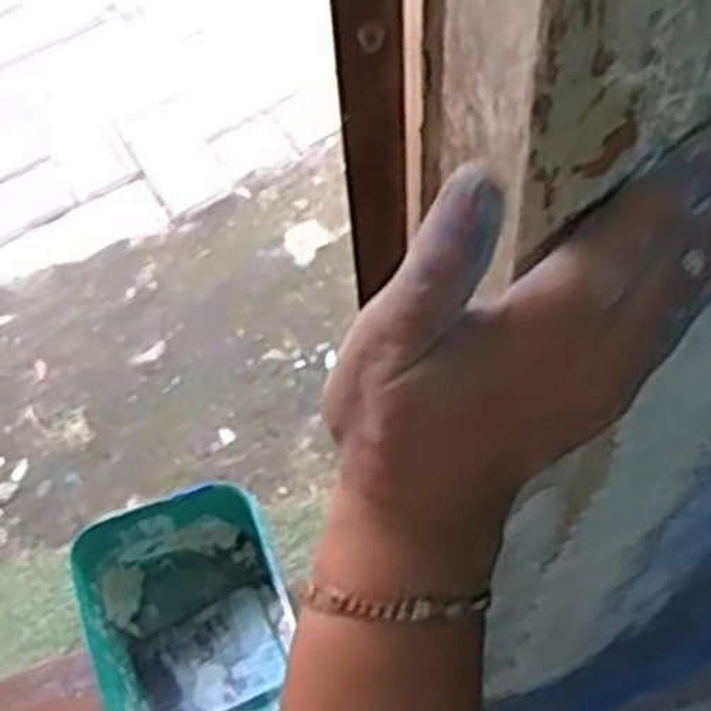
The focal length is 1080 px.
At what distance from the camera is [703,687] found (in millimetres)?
1228

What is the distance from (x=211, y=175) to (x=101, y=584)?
38.02 inches

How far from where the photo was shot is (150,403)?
149.6cm

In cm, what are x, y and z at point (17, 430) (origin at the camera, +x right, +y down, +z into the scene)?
(-46.0, 10.5, 148.3)

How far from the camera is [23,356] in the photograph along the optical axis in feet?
5.071

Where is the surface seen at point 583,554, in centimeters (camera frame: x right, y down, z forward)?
(13.2, 11.7, 62.1)

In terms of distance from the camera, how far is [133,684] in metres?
0.801

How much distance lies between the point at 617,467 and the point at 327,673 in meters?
0.232

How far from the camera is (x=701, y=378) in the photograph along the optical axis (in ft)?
1.449

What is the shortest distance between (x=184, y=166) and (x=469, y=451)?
145.3 centimetres

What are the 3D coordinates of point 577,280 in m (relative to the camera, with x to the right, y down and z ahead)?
(0.060, -0.020, 0.293)

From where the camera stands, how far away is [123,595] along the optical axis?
2.730ft

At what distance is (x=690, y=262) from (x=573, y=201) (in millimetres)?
39

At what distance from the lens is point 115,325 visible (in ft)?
5.097

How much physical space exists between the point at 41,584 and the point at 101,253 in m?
0.516

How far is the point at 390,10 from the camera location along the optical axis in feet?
1.252

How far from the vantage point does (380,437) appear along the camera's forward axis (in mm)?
313
